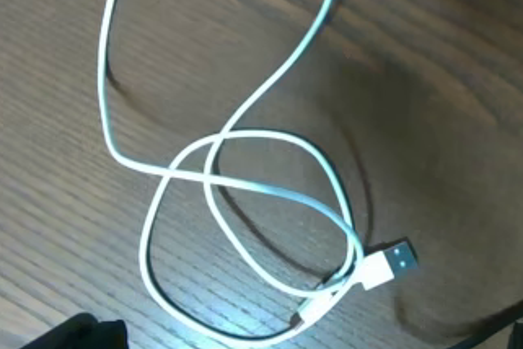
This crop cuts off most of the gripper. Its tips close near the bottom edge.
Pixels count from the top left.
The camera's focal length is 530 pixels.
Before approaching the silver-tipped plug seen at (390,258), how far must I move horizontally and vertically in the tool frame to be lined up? The in-plane displacement from the gripper axis to the silver-tipped plug seen at (390,258) amounts to 3.3 cm right and 7.5 cm down.
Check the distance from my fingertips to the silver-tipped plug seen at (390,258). The distance from the fingertips to the silver-tipped plug seen at (390,258) is 15.0 cm.
